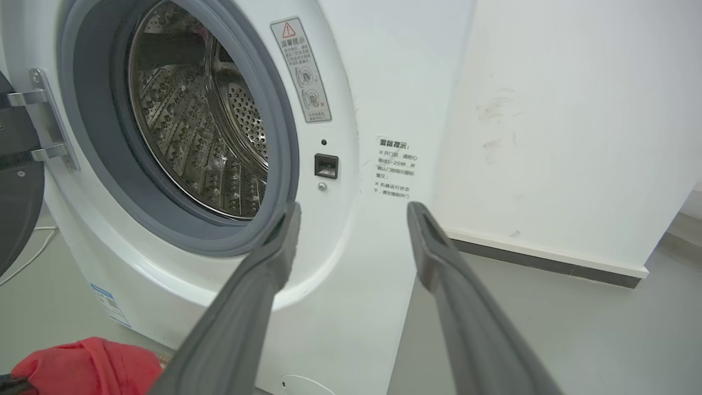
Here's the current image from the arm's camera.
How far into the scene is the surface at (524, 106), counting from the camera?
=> 68.6 centimetres, roughly.
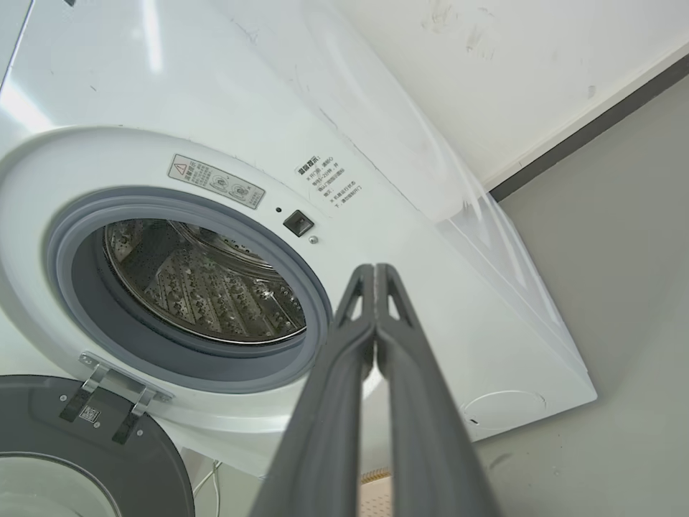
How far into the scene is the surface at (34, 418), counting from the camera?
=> 46.1 centimetres, roughly.
